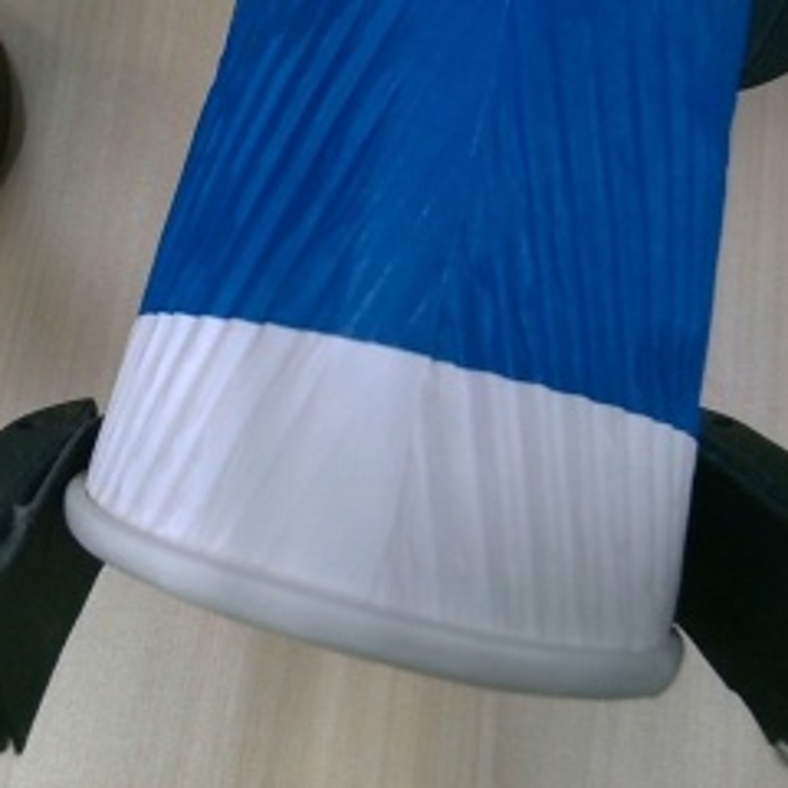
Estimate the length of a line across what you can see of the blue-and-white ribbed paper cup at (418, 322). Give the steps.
Actual size ~ 5.3 cm
Edges: (146, 295), (705, 352)
Size in the image = sqrt((705 - 146)**2 + (352 - 295)**2) = 562 px
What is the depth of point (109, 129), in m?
0.190
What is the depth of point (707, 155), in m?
0.064
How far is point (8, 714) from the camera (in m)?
0.068
